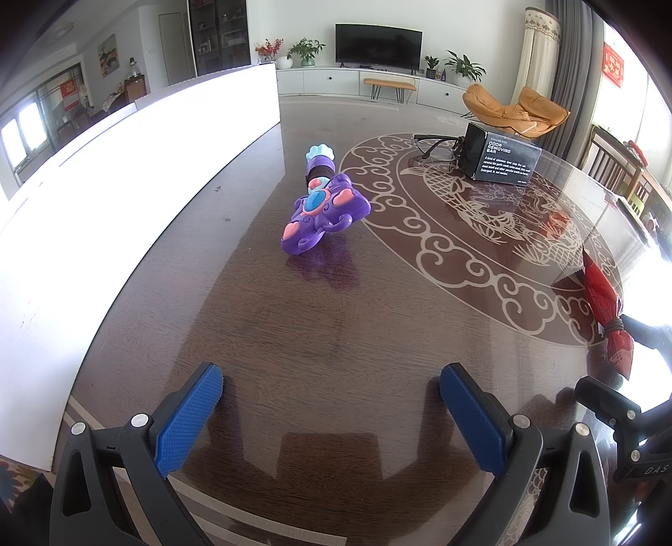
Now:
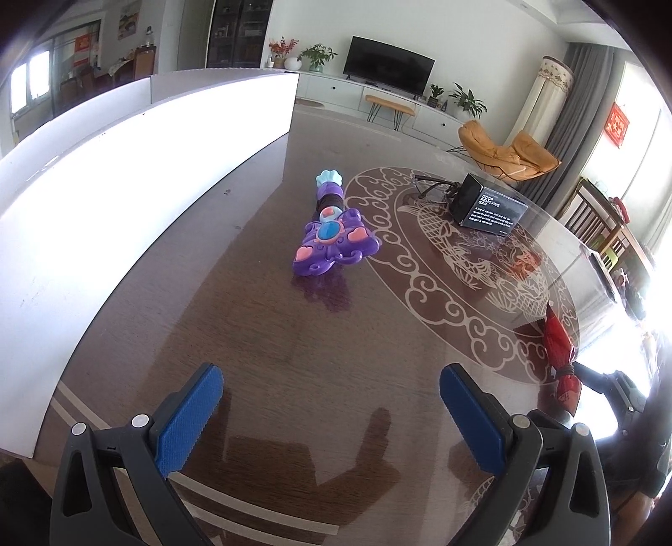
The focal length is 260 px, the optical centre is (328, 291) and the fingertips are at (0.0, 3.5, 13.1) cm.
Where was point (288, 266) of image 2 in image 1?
[279, 246]
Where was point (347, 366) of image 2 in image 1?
[350, 347]
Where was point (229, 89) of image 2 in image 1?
[205, 88]
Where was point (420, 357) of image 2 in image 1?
[440, 327]
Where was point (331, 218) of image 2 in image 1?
[317, 188]
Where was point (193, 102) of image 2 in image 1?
[168, 106]
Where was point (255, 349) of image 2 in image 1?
[245, 339]
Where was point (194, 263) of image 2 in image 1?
[185, 263]
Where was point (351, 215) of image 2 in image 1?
[338, 181]
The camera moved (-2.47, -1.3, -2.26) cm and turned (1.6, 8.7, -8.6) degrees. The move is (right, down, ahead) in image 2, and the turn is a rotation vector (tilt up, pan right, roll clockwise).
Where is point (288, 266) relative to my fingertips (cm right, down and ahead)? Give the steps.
Same point in image 1: (279, 246)
Lens distortion: small
Without the rotation = (279, 246) rotated by (-1.6, -8.7, 8.6) degrees = (244, 242)
Parallax in x = 244 − 288 = -44 px
Pixels from centre = 244 − 328 = -84 px
Depth = (focal length × move right − pixels from centre × move ahead) / parallax = (260 × (-2.47) − (-84) × (-2.26)) / (-44) = (-642.2 − 189.84) / (-44) = -832.04 / (-44) = 18.9 cm
Right of the camera = (x − centre x) × depth / focal length = (288 − 328) × 18.9 / 260 = -2.9 cm
Down from the camera = (y − centre y) × depth / focal length = (266 − 291) × 18.9 / 260 = -1.8 cm
Offset = (right, down, depth) − fingertips = (-2.9, -1.8, 18.9) − (0.0, 3.5, 13.1) = (-2.9, -5.3, 5.8) cm
Would the fingertips close on that exact spot? no
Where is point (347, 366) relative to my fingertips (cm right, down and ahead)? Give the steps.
Same point in image 1: (350, 347)
Lens distortion: small
Without the rotation = (350, 347) rotated by (-1.6, -8.7, 8.6) degrees = (301, 354)
Parallax in x = 301 − 347 = -46 px
Pixels from centre = 301 − 328 = -27 px
Depth = (focal length × move right − pixels from centre × move ahead) / parallax = (260 × (-2.47) − (-27) × (-2.26)) / (-46) = (-642.2 − 61.02) / (-46) = -703.22 / (-46) = 15.3 cm
Right of the camera ≈ 1.1 cm
Down from the camera ≈ 4.6 cm
Offset = (right, down, depth) − fingertips = (1.1, 4.6, 15.3) − (0.0, 3.5, 13.1) = (1.1, 1.1, 2.2) cm
Would the fingertips close on that exact spot? no
